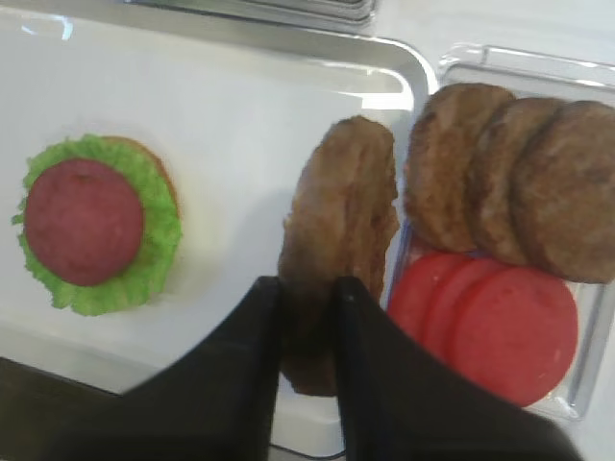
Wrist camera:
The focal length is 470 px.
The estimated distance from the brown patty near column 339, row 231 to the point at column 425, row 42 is 0.21 metres.
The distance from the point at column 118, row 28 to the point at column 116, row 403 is 0.32 metres.
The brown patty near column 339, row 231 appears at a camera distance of 0.12 metres.
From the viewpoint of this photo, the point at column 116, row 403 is 0.06 metres away.
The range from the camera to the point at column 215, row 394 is 0.06 metres.
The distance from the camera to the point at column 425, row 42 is 0.29 metres.
